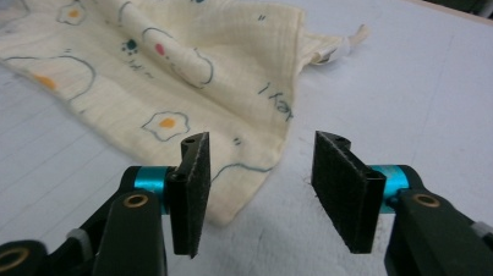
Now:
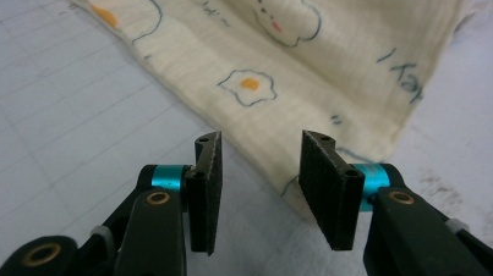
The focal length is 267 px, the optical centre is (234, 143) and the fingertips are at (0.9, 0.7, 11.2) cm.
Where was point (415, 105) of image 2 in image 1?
[289, 122]
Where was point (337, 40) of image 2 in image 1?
[226, 81]
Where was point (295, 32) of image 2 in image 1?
[197, 78]
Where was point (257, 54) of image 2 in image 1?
[175, 97]
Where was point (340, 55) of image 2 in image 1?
[231, 92]
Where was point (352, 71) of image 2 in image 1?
[242, 102]
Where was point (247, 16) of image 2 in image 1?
[166, 68]
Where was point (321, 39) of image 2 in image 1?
[215, 82]
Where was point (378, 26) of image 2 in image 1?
[256, 67]
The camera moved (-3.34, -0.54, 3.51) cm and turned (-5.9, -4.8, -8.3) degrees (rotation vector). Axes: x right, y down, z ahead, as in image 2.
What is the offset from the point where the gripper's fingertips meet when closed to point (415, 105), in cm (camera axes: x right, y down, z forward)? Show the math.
Match in image 1: (289, 122)
Lens distortion: small
Without the rotation = (289, 122) rotated by (5.9, 4.8, 8.3) degrees = (318, 103)
Shift in x = 318 − 415 = -97 px
Pixels from centre = 318 − 234 = 84 px
Depth = (focal length × move right − pixels from centre × move ahead) ÷ shift = (267 × (-3.34) − 84 × 3.51) ÷ (-97) = (-891.78 − 294.84) ÷ (-97) = -1186.62 ÷ (-97) = 12.2 cm
Right of the camera = (x − centre x) × depth ÷ focal length = (415 − 234) × 12.2 ÷ 267 = 8.3 cm
Down from the camera = (y − centre y) × depth ÷ focal length = (105 − 143) × 12.2 ÷ 267 = -1.7 cm
Offset = (right, down, depth) − fingertips = (8.3, -1.7, 12.2) − (0.9, 0.7, 11.2) = (7.4, -2.4, 1.0) cm
Between the fingers? no
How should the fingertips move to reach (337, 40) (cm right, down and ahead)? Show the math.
Match in image 1: (226, 81)
Lens distortion: small
Without the rotation = (226, 81) rotated by (5.9, 4.8, 8.3) degrees = (260, 52)
Shift in x = 260 − 337 = -77 px
Pixels from centre = 260 − 234 = 26 px
Depth = (focal length × move right − pixels from centre × move ahead) ÷ shift = (267 × (-3.34) − 26 × 3.51) ÷ (-77) = (-891.78 − 91.26) ÷ (-77) = -983.04 ÷ (-77) = 12.8 cm
Right of the camera = (x − centre x) × depth ÷ focal length = (337 − 234) × 12.8 ÷ 267 = 4.9 cm
Down from the camera = (y − centre y) × depth ÷ focal length = (40 − 143) × 12.8 ÷ 267 = -4.9 cm
Offset = (right, down, depth) − fingertips = (4.9, -4.9, 12.8) − (0.9, 0.7, 11.2) = (4.0, -5.6, 1.6) cm
Between the fingers? no
